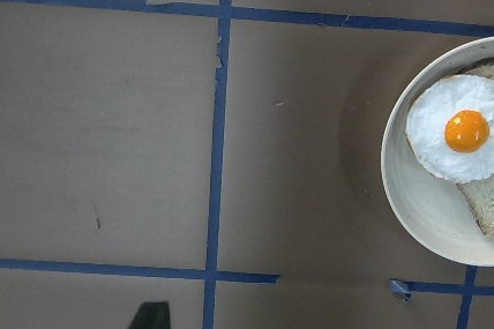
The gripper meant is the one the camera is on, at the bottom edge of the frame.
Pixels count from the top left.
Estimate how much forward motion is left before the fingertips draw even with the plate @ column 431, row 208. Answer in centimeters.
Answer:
31.1
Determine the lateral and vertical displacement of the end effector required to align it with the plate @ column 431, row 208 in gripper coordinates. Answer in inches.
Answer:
right 4.5 / down 2.0
